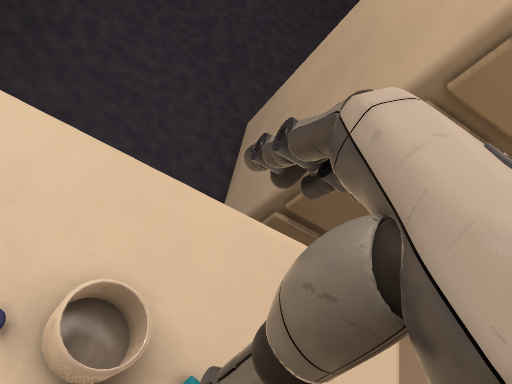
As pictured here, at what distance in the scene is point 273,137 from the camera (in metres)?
0.200

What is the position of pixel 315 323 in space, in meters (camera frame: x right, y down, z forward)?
(0.014, 0.030, 0.104)

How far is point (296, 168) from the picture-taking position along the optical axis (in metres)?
0.220

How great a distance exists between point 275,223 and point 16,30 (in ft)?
3.082

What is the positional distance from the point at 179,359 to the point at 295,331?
29.6 cm

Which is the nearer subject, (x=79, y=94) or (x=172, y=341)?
(x=172, y=341)

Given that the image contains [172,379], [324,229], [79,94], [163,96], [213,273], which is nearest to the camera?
[172,379]

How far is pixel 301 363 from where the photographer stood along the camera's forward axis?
0.368ft

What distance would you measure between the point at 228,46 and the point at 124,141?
0.678 metres

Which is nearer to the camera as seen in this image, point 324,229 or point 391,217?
point 391,217

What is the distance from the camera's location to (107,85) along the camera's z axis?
1402 millimetres

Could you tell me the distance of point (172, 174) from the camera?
1.381m

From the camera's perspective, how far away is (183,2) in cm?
176.7

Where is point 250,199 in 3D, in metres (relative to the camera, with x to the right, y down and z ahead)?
(-0.015, 0.020, 1.220)

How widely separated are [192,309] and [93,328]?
0.283ft

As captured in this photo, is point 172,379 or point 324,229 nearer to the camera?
point 172,379

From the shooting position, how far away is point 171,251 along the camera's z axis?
416 millimetres

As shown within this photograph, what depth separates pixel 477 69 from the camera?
2.331 feet

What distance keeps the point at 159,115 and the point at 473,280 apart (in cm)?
144.7

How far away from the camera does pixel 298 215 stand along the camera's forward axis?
1.113 metres

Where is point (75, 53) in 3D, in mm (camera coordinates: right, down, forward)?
(-553, -424, 1392)

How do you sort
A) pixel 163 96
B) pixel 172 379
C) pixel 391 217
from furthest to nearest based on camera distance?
pixel 163 96 → pixel 172 379 → pixel 391 217

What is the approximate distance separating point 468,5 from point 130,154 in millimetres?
951
